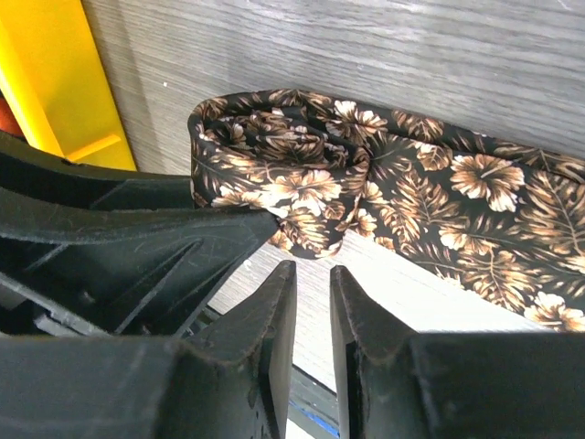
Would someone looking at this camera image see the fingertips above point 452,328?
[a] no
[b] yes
[b]
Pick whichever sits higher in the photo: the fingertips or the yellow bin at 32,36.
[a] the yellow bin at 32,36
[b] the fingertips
[a]
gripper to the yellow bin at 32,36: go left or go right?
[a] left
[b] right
[a]
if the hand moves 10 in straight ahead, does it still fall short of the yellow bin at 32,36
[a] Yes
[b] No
[b]
